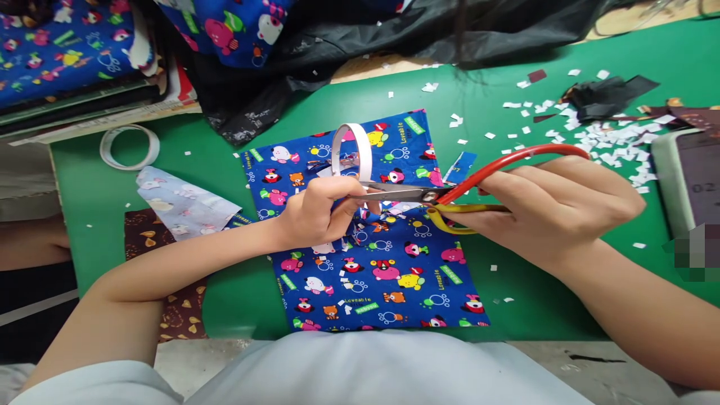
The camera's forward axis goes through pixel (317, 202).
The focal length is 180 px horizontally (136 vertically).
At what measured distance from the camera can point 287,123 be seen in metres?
0.215

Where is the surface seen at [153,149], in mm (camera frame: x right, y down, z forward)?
(-224, -96, 245)

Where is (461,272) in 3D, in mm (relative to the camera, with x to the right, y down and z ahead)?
(151, 97, 186)

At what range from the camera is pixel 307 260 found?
0.215 metres

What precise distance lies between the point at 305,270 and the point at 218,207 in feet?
0.483

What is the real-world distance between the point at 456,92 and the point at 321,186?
0.713ft

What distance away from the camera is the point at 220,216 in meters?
0.222

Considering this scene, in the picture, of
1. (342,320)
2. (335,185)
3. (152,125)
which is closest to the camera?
(335,185)

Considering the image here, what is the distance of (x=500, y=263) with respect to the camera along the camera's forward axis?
0.195 metres

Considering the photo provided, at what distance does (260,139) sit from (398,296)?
0.954 feet

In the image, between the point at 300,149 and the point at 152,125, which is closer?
the point at 300,149

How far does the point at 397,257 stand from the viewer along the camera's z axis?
0.199m

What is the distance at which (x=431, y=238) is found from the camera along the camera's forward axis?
0.192 m

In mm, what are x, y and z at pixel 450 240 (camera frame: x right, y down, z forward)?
(140, 54, 187)

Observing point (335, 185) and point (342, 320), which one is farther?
point (342, 320)

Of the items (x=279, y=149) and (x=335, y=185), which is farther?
(x=279, y=149)

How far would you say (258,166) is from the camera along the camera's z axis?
22.0 centimetres

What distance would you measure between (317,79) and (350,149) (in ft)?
0.377

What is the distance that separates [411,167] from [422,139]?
3.8 cm

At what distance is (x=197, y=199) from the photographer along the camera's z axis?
215 mm

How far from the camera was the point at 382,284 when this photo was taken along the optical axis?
0.202 m

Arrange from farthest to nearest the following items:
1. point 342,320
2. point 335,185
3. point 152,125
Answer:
1. point 152,125
2. point 342,320
3. point 335,185

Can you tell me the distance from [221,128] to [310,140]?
0.123 m
